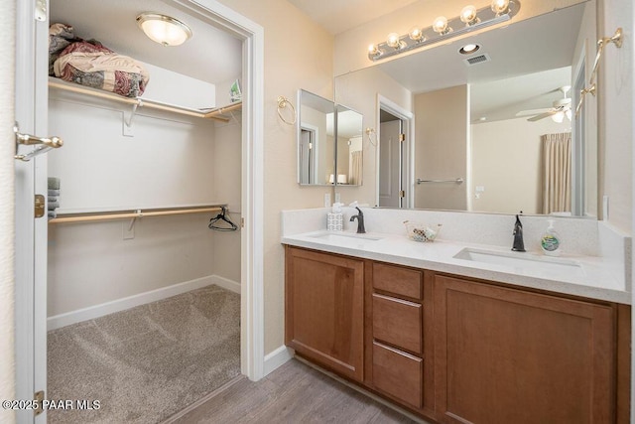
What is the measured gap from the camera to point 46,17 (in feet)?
3.08

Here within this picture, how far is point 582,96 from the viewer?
1372mm

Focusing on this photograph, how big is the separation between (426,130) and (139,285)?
306 cm

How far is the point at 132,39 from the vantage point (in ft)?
7.67

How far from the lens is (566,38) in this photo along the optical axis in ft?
4.77

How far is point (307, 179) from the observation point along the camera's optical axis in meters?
2.06

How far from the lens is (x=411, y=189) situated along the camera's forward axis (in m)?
1.98

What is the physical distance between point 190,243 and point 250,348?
6.34ft

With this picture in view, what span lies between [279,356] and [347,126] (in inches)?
71.9

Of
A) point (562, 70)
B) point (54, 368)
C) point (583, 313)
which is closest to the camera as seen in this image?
point (583, 313)

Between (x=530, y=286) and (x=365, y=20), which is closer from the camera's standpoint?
(x=530, y=286)

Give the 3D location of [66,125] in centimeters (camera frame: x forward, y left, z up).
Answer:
(231, 212, 73)

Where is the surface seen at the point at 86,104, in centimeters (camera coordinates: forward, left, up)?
(241, 204, 95)

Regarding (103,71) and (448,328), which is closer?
(448,328)

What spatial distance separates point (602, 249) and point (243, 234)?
72.8 inches

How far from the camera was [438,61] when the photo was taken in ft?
6.03

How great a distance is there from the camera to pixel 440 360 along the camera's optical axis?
4.04 ft

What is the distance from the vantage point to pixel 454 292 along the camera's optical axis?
1.19 m

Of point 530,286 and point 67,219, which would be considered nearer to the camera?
point 530,286

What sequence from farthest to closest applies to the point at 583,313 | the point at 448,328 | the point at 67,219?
the point at 67,219
the point at 448,328
the point at 583,313

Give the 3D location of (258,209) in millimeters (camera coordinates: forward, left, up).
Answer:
(1714, 371, 19)

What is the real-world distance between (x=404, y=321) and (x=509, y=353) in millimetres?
421

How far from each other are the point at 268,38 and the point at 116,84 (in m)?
1.49
